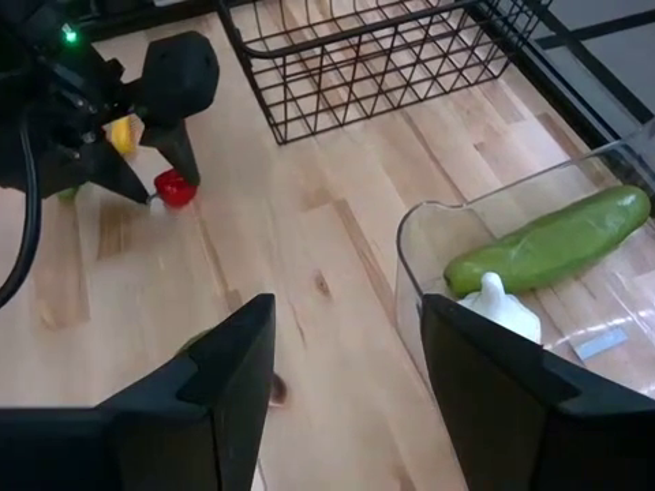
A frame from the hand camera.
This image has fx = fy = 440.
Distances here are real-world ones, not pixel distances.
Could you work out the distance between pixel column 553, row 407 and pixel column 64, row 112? 11.1 inches
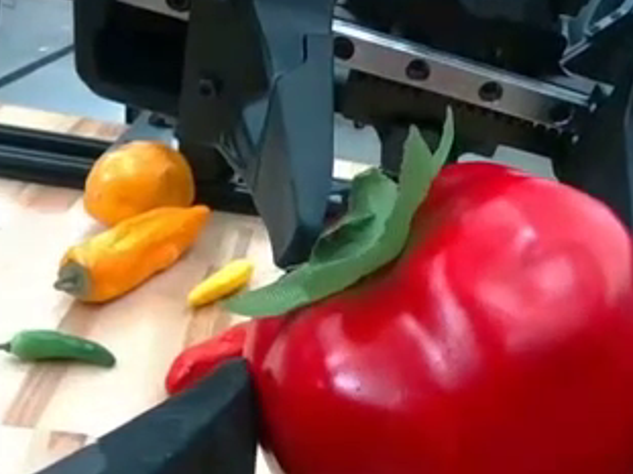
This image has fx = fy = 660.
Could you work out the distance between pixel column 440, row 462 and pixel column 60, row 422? 11.7 inches
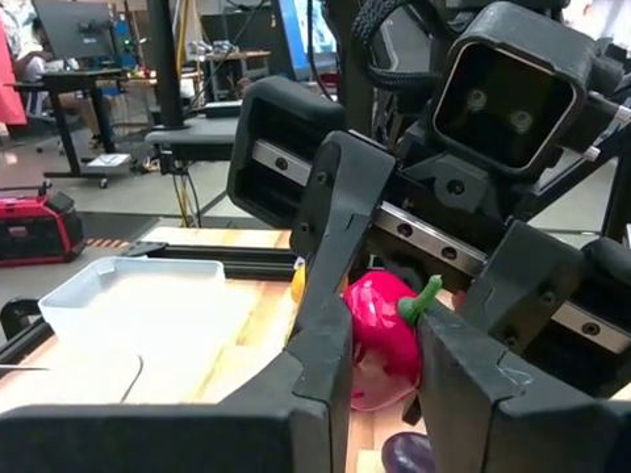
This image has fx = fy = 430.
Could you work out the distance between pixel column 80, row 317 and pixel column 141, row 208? 121.4 inches
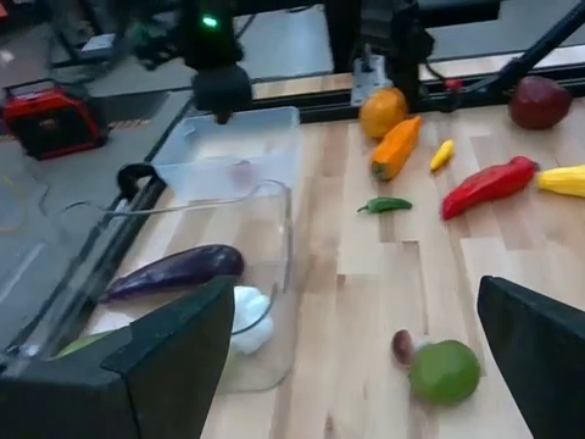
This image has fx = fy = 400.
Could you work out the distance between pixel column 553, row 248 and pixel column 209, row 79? 15.3 inches
